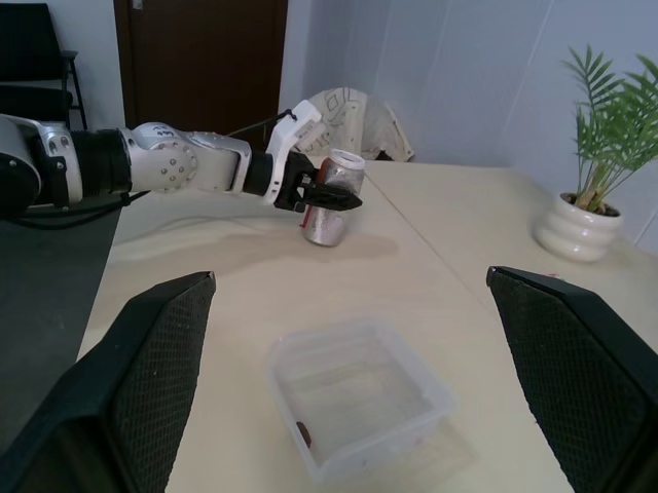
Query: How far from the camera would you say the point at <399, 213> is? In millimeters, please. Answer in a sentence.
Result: The estimated depth of the point at <399, 213> from the camera is 626 millimeters.
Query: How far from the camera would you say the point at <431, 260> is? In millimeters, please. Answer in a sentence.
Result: The estimated depth of the point at <431, 260> from the camera is 521 millimeters.
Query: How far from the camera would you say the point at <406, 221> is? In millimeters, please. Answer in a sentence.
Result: The estimated depth of the point at <406, 221> from the camera is 607 millimeters.
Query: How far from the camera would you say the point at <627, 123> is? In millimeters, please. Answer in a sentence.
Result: The estimated depth of the point at <627, 123> from the camera is 534 millimeters.
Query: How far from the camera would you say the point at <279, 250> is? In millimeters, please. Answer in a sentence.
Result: The estimated depth of the point at <279, 250> from the camera is 490 millimeters.
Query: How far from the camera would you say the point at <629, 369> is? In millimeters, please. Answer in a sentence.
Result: The estimated depth of the point at <629, 369> from the camera is 60 millimeters.
